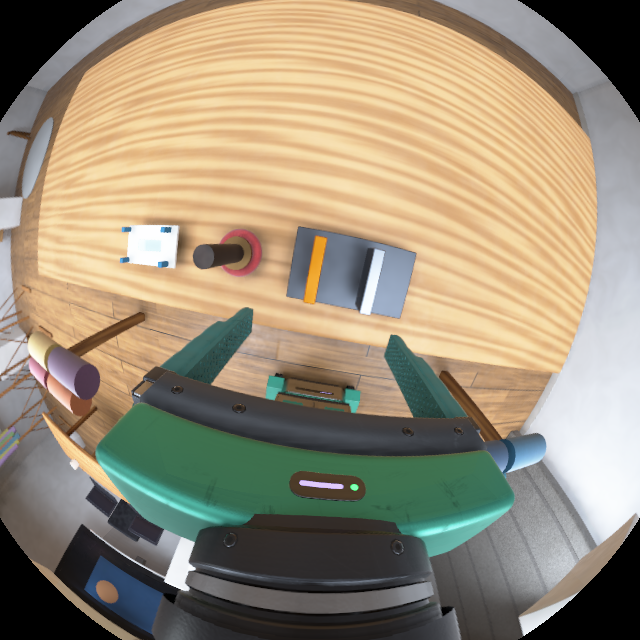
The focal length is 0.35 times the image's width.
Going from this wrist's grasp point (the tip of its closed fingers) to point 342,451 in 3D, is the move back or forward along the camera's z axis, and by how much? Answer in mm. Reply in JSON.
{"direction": "back", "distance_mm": 149}

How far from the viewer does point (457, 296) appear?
0.44m

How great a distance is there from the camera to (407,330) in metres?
0.47

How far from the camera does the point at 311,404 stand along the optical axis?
3.542 feet

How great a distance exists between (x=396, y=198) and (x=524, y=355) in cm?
59.1

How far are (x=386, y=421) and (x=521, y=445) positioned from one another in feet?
2.62

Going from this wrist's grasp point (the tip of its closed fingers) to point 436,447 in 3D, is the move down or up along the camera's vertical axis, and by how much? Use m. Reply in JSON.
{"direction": "down", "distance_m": 0.031}

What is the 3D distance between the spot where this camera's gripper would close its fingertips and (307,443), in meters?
0.15

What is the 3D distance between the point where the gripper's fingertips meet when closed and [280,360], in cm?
116.7

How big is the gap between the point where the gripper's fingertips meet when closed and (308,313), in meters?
0.25

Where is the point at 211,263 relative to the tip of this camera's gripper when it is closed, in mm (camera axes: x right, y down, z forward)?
(-149, -90, 71)

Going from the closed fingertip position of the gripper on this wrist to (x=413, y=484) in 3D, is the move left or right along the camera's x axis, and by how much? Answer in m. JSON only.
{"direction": "right", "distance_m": 0.025}

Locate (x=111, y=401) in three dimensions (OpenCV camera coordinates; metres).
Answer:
(-2.232, 0.872, 1.584)

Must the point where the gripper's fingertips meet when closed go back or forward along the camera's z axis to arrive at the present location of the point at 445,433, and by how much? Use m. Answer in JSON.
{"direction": "back", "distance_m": 0.139}

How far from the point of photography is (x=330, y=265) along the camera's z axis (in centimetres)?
39.0

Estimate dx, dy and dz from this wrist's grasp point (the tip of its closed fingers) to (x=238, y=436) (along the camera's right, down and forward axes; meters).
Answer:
(-0.024, 0.021, -0.152)

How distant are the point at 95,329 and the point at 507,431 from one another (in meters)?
4.09

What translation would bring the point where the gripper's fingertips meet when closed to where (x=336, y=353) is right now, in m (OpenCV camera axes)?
(0.095, 0.182, 1.095)

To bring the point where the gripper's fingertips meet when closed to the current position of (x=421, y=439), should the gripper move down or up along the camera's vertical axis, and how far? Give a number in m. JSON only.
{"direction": "down", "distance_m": 0.029}

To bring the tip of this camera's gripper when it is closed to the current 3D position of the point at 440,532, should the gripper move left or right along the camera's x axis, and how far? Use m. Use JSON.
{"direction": "right", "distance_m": 0.030}
